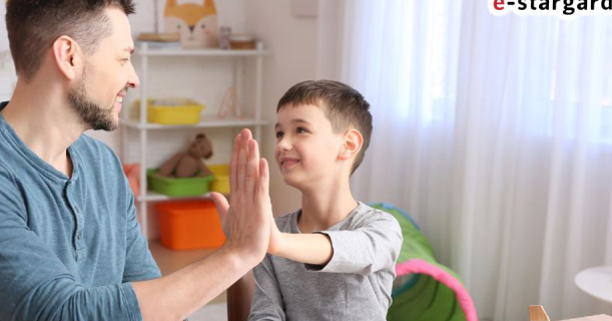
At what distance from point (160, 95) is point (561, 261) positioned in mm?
2935

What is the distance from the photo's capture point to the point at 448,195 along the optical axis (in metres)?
4.14

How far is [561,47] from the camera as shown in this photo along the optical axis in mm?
3517

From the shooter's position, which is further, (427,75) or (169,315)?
(427,75)

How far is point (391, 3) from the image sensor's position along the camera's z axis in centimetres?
434

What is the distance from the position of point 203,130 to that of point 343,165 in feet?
12.8

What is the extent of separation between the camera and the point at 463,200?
12.8ft

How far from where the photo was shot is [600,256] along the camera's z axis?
11.3ft

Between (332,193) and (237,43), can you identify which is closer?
(332,193)

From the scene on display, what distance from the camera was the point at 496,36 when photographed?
3.79 m

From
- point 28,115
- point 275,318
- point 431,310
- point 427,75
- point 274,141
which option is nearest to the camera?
point 28,115

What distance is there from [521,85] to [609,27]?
0.46m

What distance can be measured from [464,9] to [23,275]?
300 centimetres

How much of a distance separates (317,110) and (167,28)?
377 cm

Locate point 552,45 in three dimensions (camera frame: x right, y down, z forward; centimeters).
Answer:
(96, -45, 358)

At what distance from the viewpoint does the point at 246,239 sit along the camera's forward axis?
136cm

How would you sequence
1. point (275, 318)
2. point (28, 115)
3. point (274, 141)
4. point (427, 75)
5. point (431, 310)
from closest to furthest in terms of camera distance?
point (28, 115) < point (275, 318) < point (431, 310) < point (427, 75) < point (274, 141)

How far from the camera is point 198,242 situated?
549cm

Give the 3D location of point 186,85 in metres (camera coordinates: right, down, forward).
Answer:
(-0.76, -0.48, 5.75)

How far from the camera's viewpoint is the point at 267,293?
190 centimetres

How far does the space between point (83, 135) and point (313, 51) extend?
3518mm

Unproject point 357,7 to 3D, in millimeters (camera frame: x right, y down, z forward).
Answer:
(254, -760, 4513)

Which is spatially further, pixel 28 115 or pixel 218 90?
pixel 218 90
